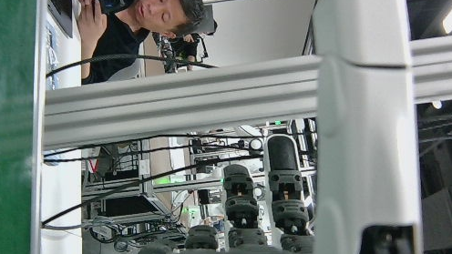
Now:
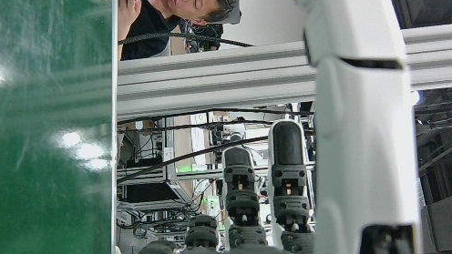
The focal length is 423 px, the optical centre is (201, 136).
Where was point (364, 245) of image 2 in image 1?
on the gripper
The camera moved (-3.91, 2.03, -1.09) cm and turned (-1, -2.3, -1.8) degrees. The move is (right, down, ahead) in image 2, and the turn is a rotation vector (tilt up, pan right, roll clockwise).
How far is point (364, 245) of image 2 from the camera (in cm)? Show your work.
In image 1: it moves with the camera, so can't triangulate
Depth ~ 7.3 cm
